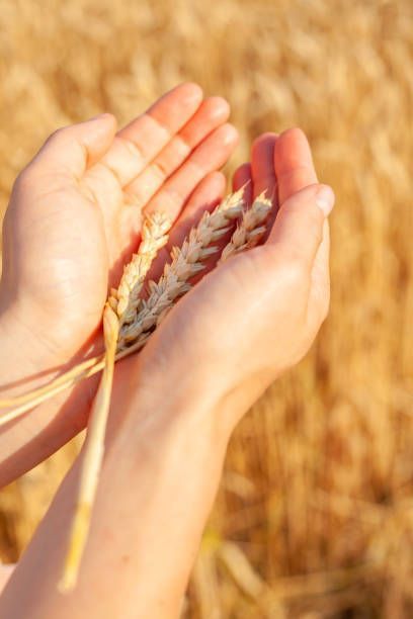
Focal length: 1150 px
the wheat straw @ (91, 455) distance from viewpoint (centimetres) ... 66.3
